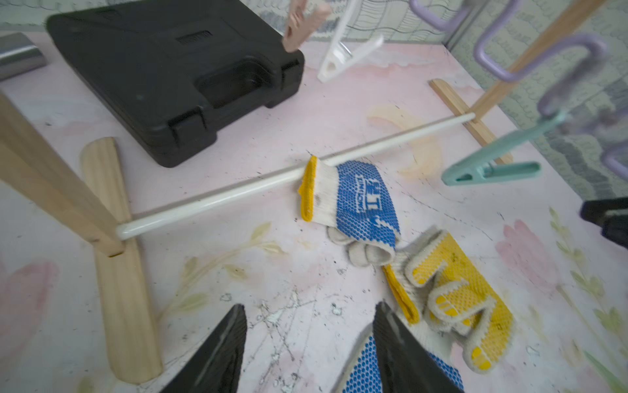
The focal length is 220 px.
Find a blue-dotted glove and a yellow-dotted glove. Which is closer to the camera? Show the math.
Blue-dotted glove: pixel (345, 198), depth ≈ 27.6 cm
Yellow-dotted glove: pixel (467, 308), depth ≈ 21.6 cm
Compare the depths: 21.6 < 27.6
Closer: yellow-dotted glove
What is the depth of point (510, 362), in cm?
25.3
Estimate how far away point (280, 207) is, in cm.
26.6
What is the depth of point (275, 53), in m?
0.294
